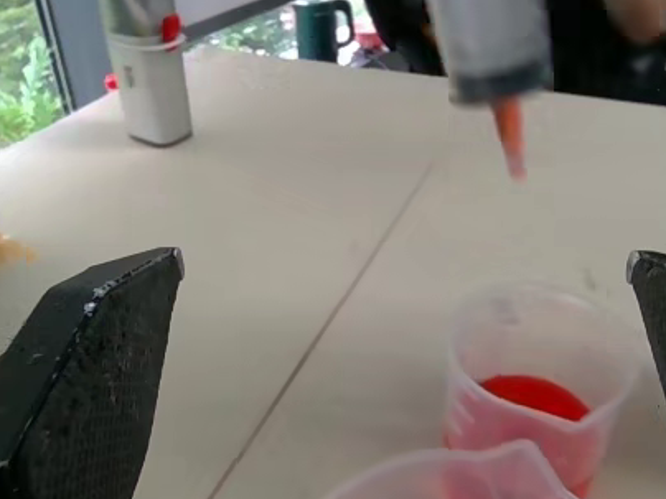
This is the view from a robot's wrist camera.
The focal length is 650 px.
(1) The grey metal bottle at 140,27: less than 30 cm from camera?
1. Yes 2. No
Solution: 2
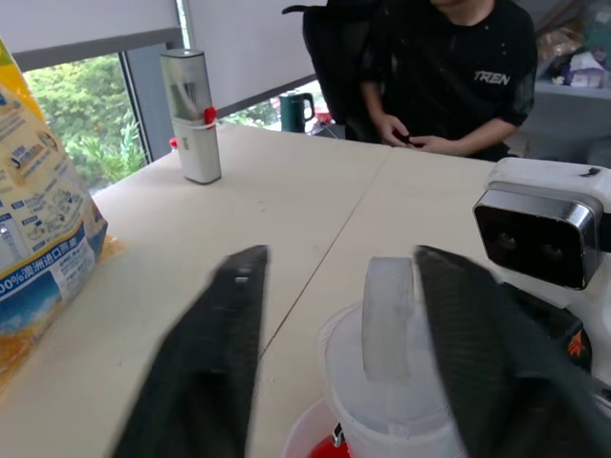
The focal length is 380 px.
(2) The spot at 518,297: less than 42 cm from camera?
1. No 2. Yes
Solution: 2
